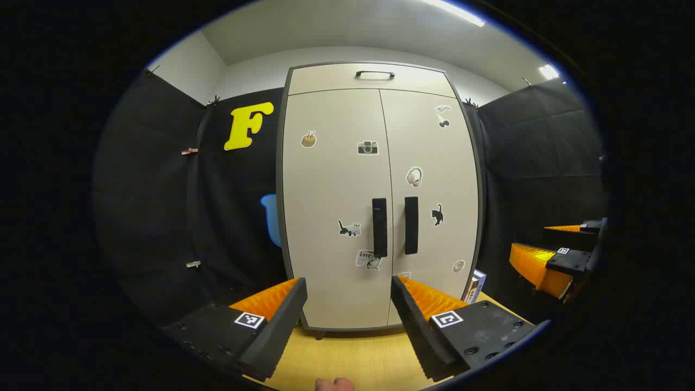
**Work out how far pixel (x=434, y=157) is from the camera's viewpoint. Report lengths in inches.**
Maybe 15.5 in.

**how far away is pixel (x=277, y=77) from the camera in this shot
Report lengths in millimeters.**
Looks like 845 mm.

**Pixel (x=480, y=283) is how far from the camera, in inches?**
Close to 17.5 in.

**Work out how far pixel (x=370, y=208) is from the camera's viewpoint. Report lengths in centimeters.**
About 39.3 cm from the camera.

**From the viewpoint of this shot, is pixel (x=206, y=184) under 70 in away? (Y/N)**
Y

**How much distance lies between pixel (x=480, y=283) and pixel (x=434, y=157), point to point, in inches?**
Roughly 23.1 in.

